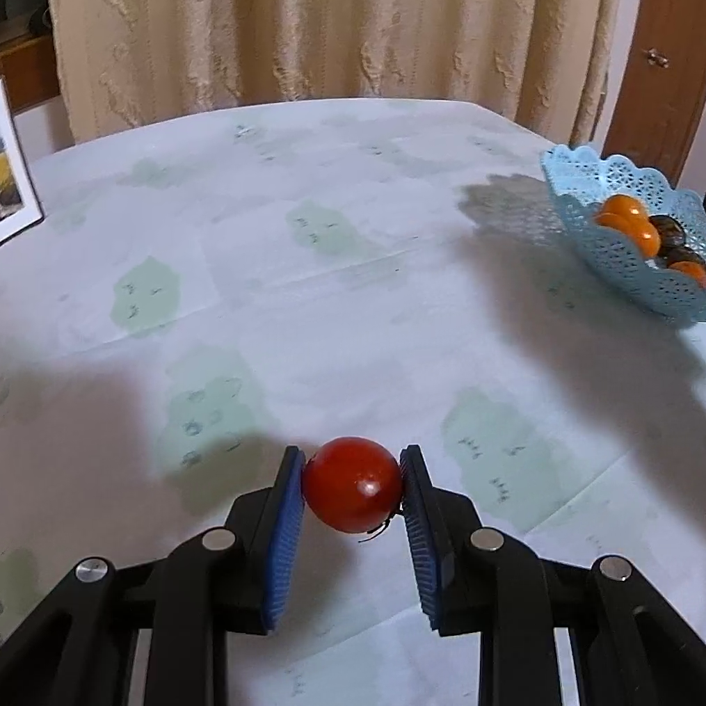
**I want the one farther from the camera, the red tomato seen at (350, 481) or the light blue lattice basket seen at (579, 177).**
The light blue lattice basket sits farther back.

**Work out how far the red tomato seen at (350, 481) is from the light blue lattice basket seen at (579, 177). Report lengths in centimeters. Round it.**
That's roughly 34 cm.

